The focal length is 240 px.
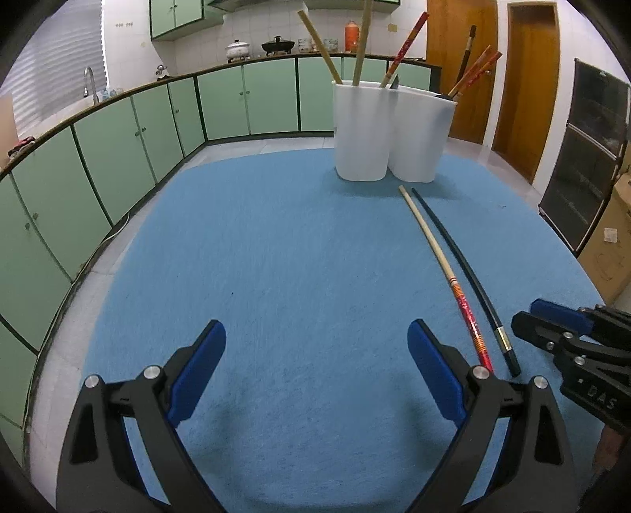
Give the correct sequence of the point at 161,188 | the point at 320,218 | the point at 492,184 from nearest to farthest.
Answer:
the point at 320,218 < the point at 492,184 < the point at 161,188

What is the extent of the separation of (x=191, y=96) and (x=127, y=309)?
2214mm

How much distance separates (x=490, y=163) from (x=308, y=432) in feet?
8.258

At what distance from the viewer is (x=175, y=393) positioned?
0.060 metres

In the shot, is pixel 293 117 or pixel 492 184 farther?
pixel 293 117

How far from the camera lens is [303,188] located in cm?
27.8

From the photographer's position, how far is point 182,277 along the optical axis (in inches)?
7.29

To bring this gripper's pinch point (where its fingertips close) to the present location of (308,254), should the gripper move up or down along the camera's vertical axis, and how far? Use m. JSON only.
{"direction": "up", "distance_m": 0.038}

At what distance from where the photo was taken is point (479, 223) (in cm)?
23.0

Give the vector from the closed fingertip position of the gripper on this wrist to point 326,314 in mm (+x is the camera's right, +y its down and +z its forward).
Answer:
(7, 3, 29)

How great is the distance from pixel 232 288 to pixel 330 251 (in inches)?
3.34

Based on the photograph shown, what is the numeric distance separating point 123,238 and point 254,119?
1.479 metres

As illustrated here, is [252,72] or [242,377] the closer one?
[242,377]

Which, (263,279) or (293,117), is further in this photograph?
(293,117)

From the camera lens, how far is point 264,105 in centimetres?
174.4

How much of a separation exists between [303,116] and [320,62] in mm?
510

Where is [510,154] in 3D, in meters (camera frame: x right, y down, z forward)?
(2.170, -1.169, 1.877)

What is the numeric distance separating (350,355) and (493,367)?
103 millimetres

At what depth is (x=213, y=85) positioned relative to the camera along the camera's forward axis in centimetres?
157.8

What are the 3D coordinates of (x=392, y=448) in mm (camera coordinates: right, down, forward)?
(41, 101, 95)

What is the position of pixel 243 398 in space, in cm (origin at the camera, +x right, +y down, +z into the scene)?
(-4.2, 8.1, 11.9)

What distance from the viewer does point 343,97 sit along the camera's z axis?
214 millimetres

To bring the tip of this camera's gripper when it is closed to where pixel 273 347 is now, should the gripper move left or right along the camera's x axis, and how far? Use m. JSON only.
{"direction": "left", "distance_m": 0.027}

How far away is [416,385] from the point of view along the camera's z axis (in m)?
0.121

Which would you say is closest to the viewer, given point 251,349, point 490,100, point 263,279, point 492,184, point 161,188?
point 251,349

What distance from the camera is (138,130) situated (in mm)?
1057

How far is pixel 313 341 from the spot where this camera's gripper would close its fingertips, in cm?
2.3
